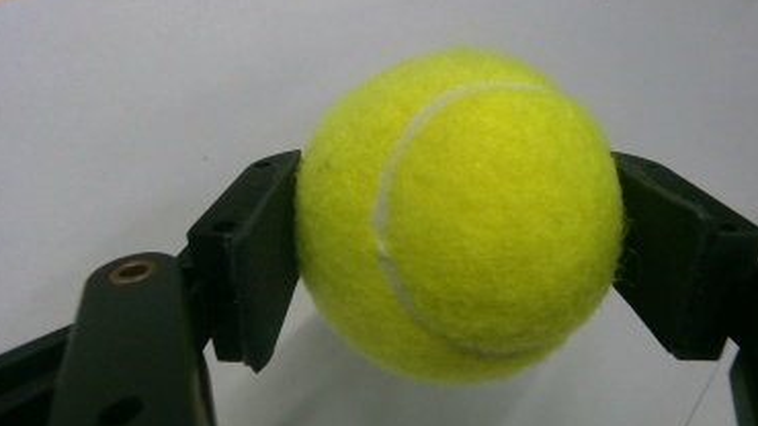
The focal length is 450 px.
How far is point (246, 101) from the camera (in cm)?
18.1
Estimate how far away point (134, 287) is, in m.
0.069
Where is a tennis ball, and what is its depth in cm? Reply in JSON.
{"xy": [459, 193], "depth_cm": 7.9}
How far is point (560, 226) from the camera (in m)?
0.081
